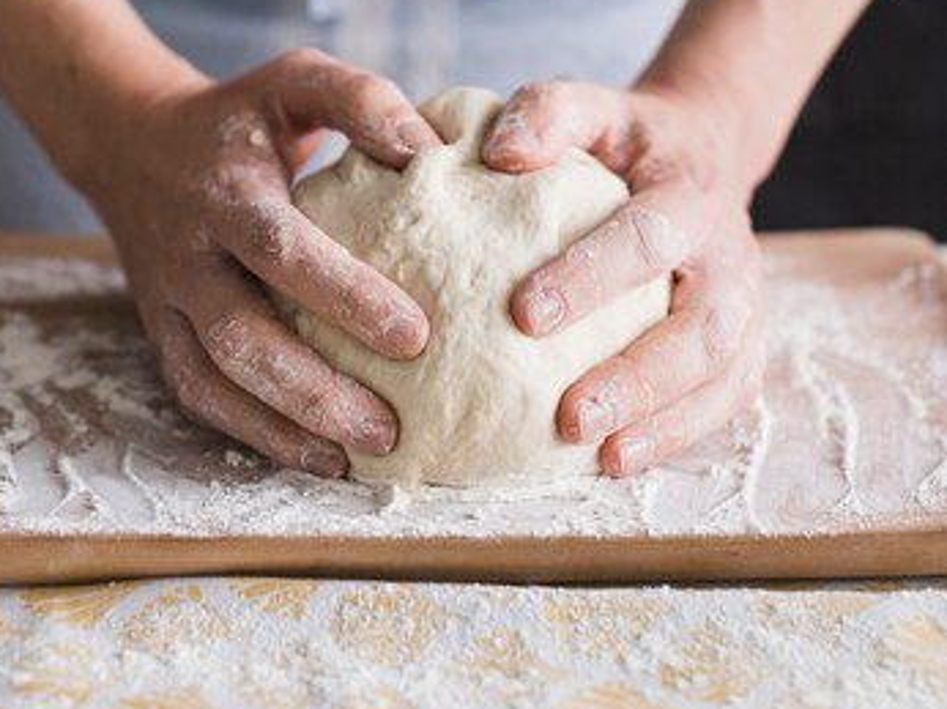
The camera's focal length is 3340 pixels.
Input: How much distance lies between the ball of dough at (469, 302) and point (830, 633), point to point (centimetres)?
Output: 19.7
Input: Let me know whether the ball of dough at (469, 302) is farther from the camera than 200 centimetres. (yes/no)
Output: no
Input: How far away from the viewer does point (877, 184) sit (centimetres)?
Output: 214.0
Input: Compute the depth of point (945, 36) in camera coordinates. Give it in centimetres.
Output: 210.4
